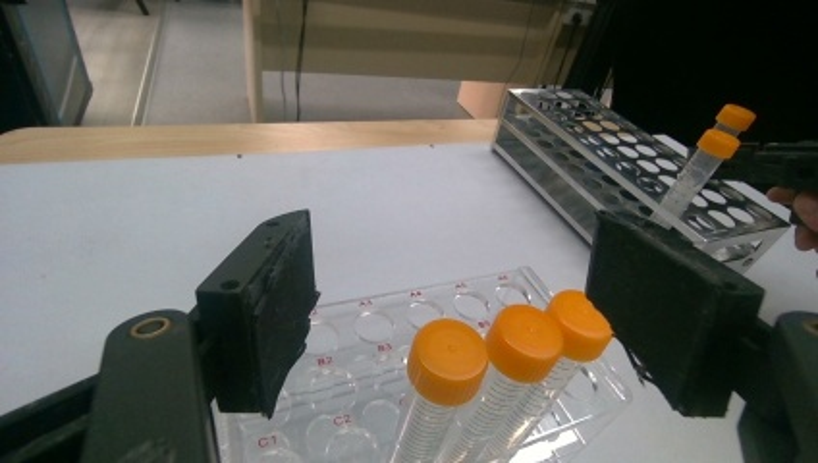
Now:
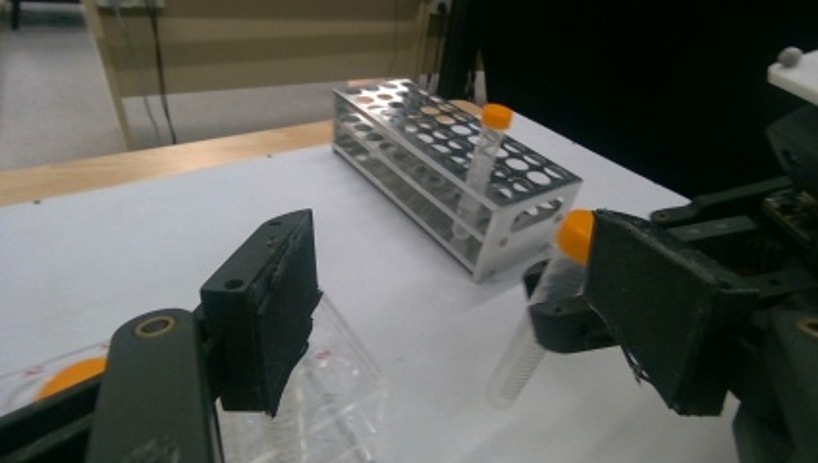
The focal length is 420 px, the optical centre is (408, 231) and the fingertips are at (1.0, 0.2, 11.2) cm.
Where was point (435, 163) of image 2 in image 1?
[624, 179]
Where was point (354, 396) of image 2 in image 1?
[592, 412]
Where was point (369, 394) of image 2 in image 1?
[611, 412]
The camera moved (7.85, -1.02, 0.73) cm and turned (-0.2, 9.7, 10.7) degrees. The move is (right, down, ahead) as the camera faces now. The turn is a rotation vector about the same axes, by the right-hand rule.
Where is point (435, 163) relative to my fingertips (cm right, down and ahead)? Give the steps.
In image 1: (624, 179)
Lens distortion: small
Without the rotation = (624, 179) rotated by (0.2, -9.7, -10.7) degrees = (529, 151)
Parallax in x = 529 - 435 = 94 px
Pixels from centre = 529 - 408 = 121 px
Depth = (focal length * move right - pixels from centre * move ahead) / parallax = (420 * 7.85 - 121 * 0.73) / 94 = (3297 - 88.33) / 94 = 3208.67 / 94 = 34.1 cm
Right of the camera = (x - centre x) * depth / focal length = (435 - 408) * 34.1 / 420 = 2.2 cm
Down from the camera = (y - centre y) * depth / focal length = (163 - 231) * 34.1 / 420 = -5.5 cm
From the fingertips = (right, down, depth) - fingertips = (2.2, -5.5, 34.1) - (1.0, 0.2, 11.2) = (1.2, -5.7, 22.9) cm
Between the fingers? no
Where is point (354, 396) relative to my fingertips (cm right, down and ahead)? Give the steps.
In image 1: (592, 412)
Lens distortion: small
Without the rotation = (592, 412) rotated by (0.2, -9.7, -10.7) degrees = (540, 371)
Parallax in x = 540 - 354 = 186 px
Pixels from centre = 540 - 408 = 132 px
Depth = (focal length * move right - pixels from centre * move ahead) / parallax = (420 * 7.85 - 132 * 0.73) / 186 = (3297 - 96.36) / 186 = 3200.64 / 186 = 17.2 cm
Right of the camera = (x - centre x) * depth / focal length = (354 - 408) * 17.2 / 420 = -2.2 cm
Down from the camera = (y - centre y) * depth / focal length = (396 - 231) * 17.2 / 420 = 6.8 cm
From the fingertips = (right, down, depth) - fingertips = (-2.2, 6.8, 17.2) - (1.0, 0.2, 11.2) = (-3.2, 6.6, 6.0) cm
Between the fingers? no
